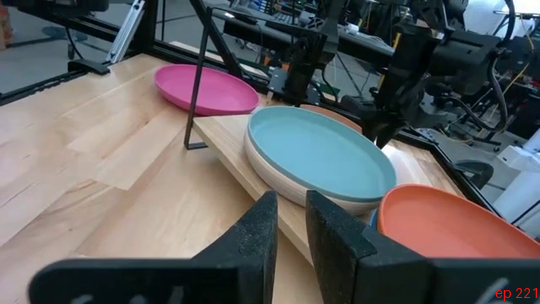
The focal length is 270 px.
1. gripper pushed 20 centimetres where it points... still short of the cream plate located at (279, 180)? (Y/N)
N.
